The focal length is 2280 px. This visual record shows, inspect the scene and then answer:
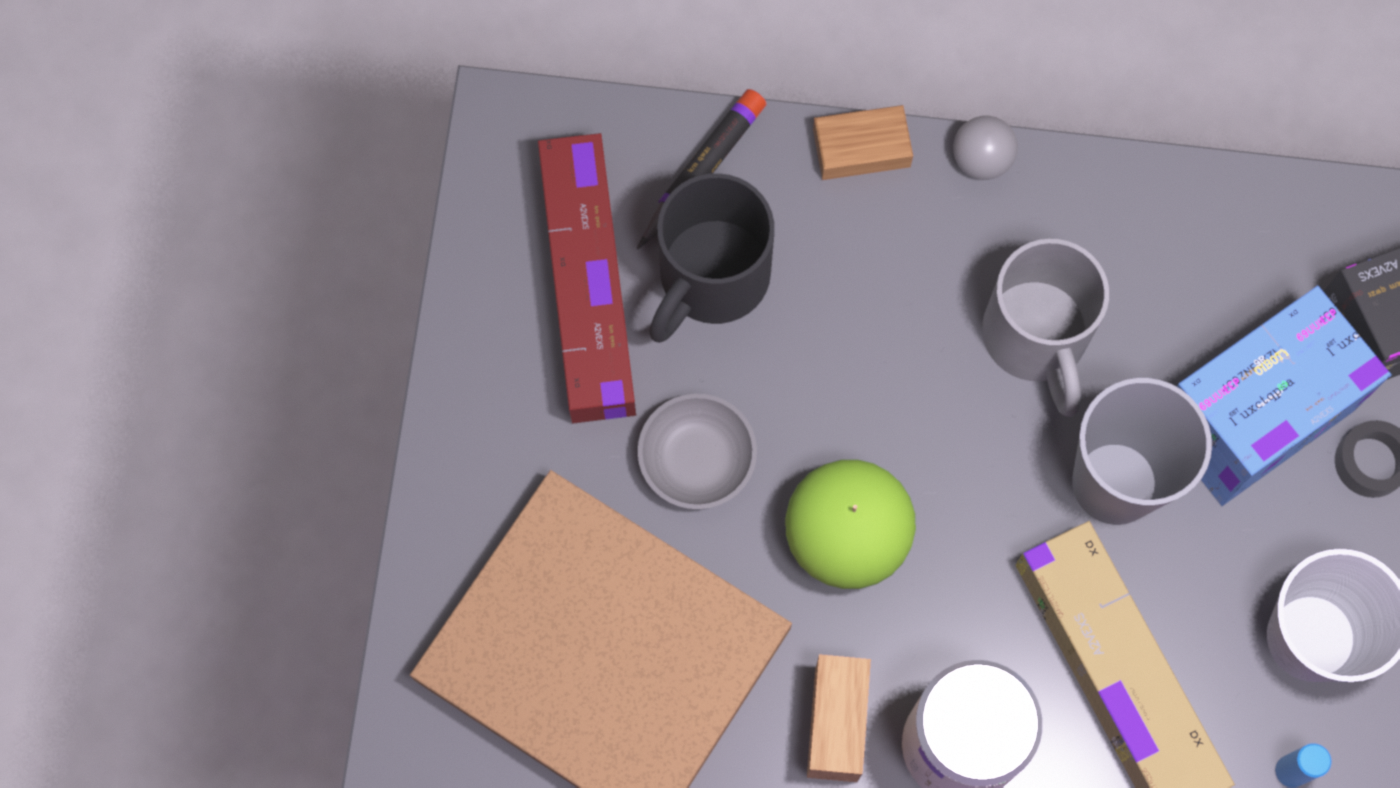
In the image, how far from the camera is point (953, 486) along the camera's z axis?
4.865ft

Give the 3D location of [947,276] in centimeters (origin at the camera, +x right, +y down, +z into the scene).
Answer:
(16.5, -7.8, 152.2)

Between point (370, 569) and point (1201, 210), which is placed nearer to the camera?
point (1201, 210)

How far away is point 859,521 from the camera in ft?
4.59

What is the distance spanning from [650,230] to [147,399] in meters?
0.86

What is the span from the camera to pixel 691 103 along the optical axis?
155.7 centimetres

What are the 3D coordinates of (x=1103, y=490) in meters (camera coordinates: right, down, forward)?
(0.244, 0.058, 1.378)

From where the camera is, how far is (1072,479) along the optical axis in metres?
1.48

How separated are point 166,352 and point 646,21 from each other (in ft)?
1.91

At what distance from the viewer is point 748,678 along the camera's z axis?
1425 mm

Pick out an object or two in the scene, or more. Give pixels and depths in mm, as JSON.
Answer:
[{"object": "marker", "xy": [713, 149], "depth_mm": 1529}, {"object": "ball", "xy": [985, 147], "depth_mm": 1503}]

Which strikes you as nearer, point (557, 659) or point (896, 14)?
point (557, 659)

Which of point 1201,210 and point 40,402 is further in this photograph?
point 40,402

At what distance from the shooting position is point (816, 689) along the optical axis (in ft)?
4.59

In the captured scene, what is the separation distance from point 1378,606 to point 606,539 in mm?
483

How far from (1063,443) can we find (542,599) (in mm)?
354

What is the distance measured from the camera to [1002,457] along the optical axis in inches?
58.59

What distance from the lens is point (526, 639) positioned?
56.39 inches
